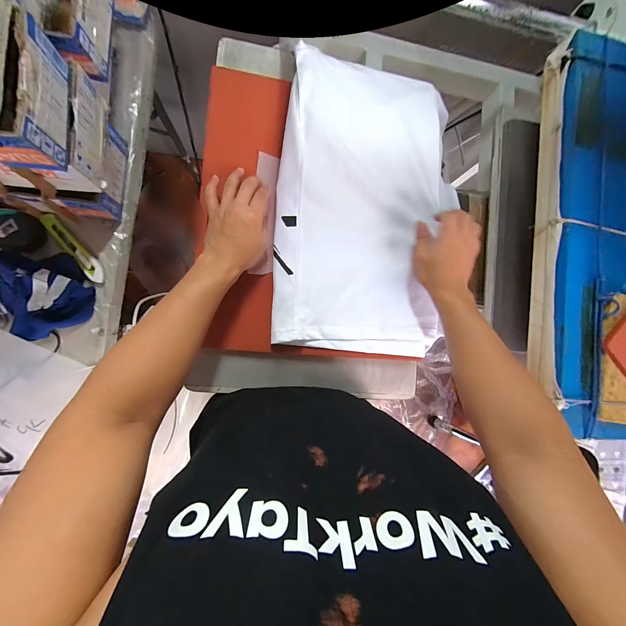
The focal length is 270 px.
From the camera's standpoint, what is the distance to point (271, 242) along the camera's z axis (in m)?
0.44

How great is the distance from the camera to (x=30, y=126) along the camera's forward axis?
0.31 metres

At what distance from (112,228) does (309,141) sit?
0.43m

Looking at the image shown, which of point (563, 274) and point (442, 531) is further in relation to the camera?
point (563, 274)

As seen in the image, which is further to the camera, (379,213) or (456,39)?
(456,39)

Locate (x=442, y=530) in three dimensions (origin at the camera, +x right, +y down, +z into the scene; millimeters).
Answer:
(87, 147, 180)

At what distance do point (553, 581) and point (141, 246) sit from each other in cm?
158.9

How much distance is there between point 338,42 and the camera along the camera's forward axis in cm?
59.8

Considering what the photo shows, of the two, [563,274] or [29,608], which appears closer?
[29,608]

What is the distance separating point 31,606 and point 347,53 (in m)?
0.90

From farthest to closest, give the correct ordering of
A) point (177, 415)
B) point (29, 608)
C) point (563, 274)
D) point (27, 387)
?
point (177, 415), point (27, 387), point (563, 274), point (29, 608)

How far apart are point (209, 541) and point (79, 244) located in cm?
59.0

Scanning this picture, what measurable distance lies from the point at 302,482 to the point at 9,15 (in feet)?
1.87

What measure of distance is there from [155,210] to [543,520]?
1.62 m

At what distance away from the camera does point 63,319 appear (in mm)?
515

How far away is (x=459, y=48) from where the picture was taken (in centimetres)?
73.6

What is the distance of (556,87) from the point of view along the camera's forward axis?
1.364 feet

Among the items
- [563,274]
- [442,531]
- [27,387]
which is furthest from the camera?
[27,387]

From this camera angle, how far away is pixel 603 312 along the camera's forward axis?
38.1 centimetres

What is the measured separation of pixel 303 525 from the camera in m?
0.17

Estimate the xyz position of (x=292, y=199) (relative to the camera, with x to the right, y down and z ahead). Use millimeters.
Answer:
(-34, -187, 439)

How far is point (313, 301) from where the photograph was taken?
43.9 centimetres

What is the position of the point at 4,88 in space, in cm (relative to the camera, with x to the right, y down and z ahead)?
(-33.9, -24.7, 29.3)
